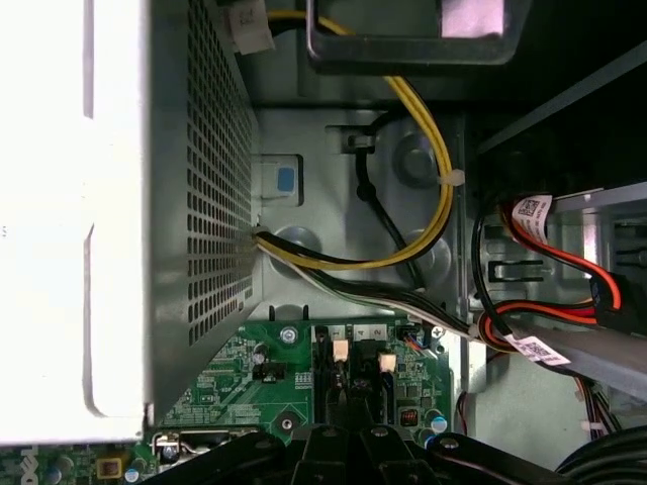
[INFO] the point at 581,220 depth (from camera): 7.0 inches
[INFO] range to the point at 210,314: 3.5 inches
[INFO] depth reading for the point at 375,92: 7.3 inches
[INFO] depth at the point at 384,440: 4.3 inches
[INFO] true distance the point at 265,423 to the point at 205,313: 5.2 inches
